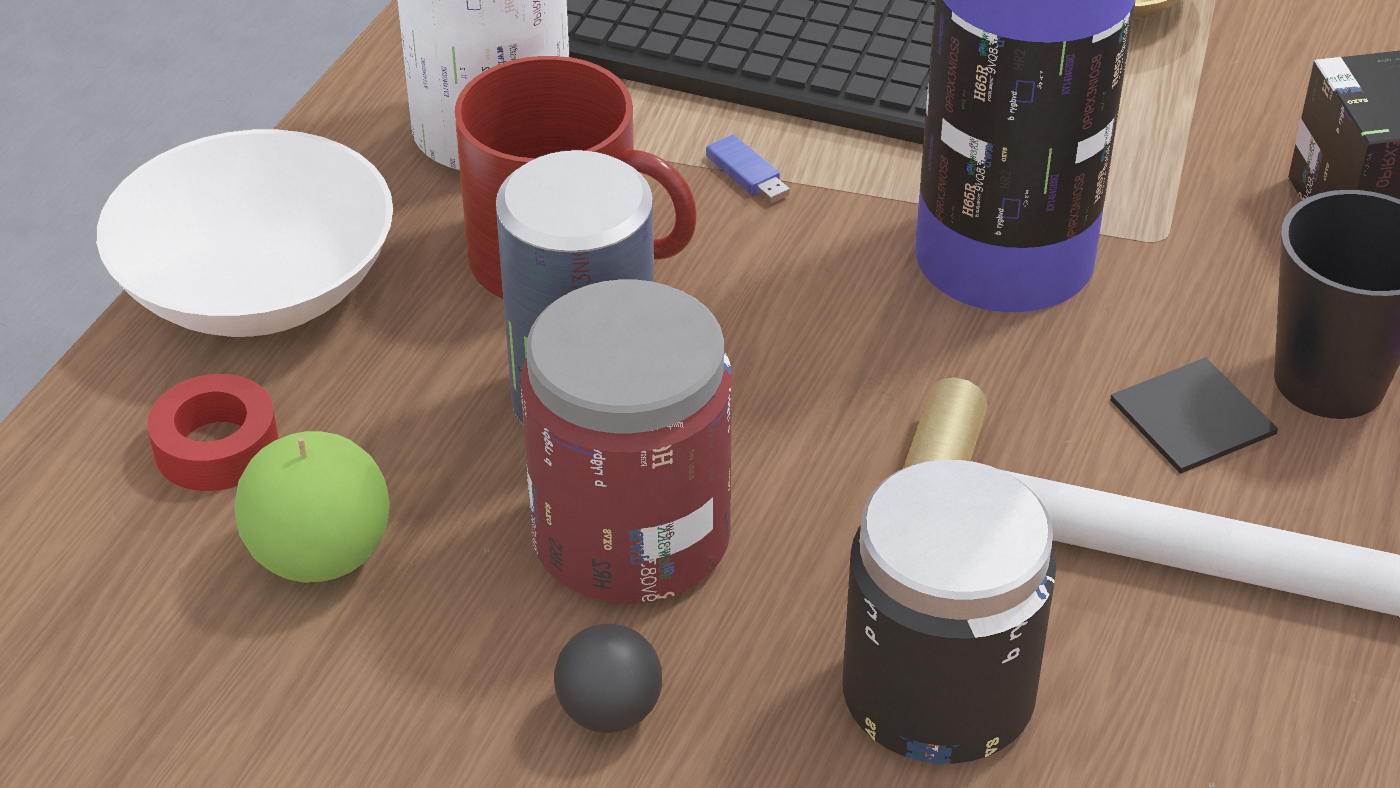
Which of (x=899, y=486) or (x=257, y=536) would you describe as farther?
(x=257, y=536)

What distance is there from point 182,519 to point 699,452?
24.3cm

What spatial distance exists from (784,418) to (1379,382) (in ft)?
0.87

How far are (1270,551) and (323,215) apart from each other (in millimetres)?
481

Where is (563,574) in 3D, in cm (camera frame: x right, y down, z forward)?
(-5.7, 7.5, 96.0)

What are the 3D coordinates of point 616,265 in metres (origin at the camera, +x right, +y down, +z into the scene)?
(-0.035, -0.054, 0.960)

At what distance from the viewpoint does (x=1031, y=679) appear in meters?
0.89

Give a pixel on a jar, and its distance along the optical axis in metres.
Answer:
(948, 611), 0.840 metres

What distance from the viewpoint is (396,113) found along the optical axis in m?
1.21

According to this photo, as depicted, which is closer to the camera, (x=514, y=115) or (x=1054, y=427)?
(x=1054, y=427)

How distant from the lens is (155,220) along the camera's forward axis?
1.11 meters

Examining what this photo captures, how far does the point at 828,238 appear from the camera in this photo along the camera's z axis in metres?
1.14

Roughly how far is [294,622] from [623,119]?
0.28 meters

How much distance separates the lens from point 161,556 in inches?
38.75

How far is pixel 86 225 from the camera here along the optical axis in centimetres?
236.5

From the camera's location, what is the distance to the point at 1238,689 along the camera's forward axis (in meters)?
0.93

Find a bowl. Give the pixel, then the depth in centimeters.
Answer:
(246,230), 113.4 centimeters

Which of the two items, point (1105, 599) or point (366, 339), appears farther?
point (366, 339)

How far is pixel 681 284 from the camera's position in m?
1.11
